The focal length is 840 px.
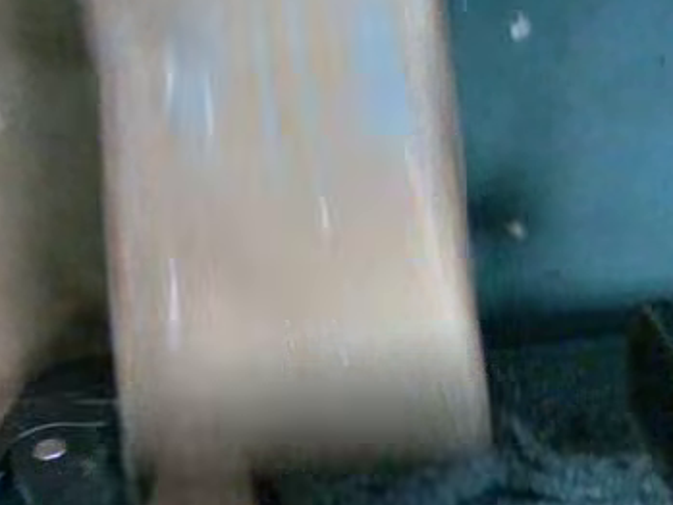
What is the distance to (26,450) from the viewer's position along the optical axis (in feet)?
0.375

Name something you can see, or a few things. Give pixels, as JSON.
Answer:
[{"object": "cardboard box", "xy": [282, 155]}]

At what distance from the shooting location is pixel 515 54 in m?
0.205

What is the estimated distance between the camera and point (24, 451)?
114 millimetres

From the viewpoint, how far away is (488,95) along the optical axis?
0.678 feet

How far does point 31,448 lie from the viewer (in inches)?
4.52
